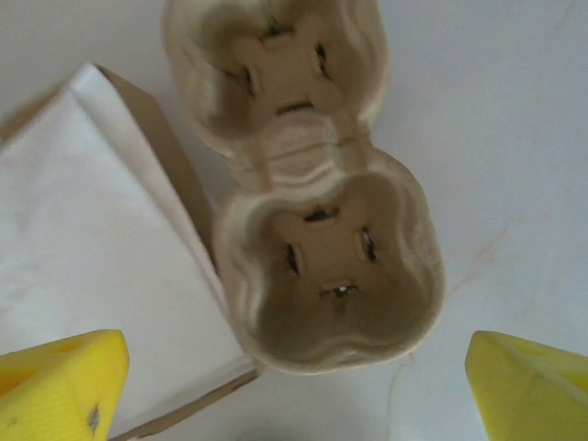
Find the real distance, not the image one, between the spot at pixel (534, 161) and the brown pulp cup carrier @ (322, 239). 14.3 cm
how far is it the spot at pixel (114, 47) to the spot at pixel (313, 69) ~16.7 cm
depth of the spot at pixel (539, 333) I'd say 22.5 cm.
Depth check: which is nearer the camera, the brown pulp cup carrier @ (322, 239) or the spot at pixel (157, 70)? the brown pulp cup carrier @ (322, 239)
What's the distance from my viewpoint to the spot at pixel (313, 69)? Roughly 20.9 cm from the viewpoint.
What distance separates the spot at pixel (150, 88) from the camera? About 26.7 cm from the camera.
